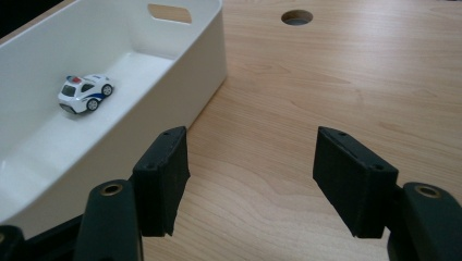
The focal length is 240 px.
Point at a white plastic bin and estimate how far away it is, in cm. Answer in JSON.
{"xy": [68, 151], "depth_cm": 26.9}
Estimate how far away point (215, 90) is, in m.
0.289
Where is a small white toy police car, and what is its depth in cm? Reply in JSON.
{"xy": [85, 90], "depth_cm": 28.8}
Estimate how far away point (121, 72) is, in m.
0.347
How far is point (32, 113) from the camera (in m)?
0.281
